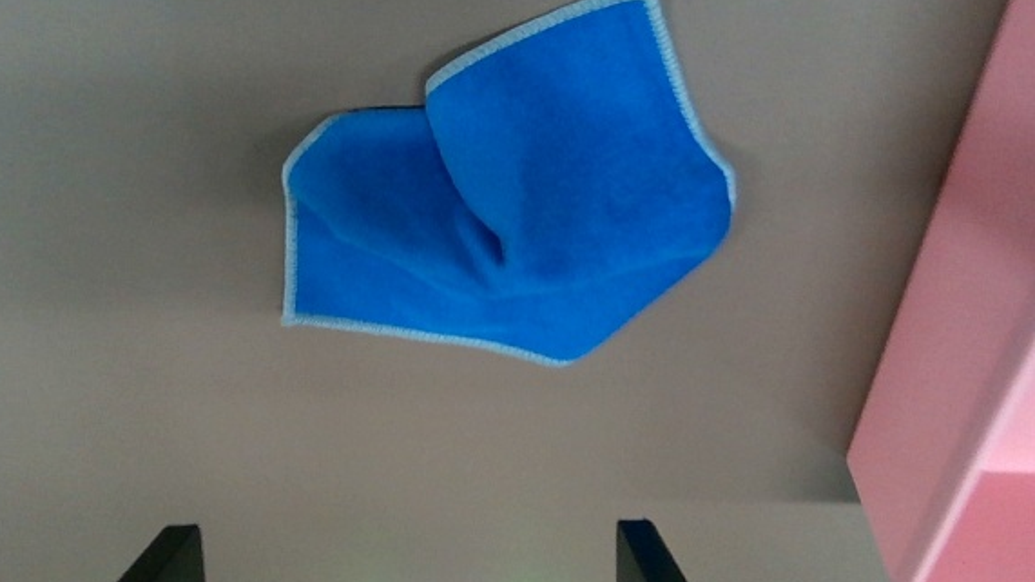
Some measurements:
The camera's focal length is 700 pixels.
56 centimetres: is the soft royal-blue cloth wider than that?
Answer:
No.
Roughly how far is the soft royal-blue cloth at pixel (x=513, y=214) from the pink rectangular plastic bin at pixel (x=945, y=441) in the actual scene (cm)? Leave out the unit.
Answer:
22.3
Give the depth of the soft royal-blue cloth relative to the camera. Measure in cm. Leave out the unit.
Answer:
32.0
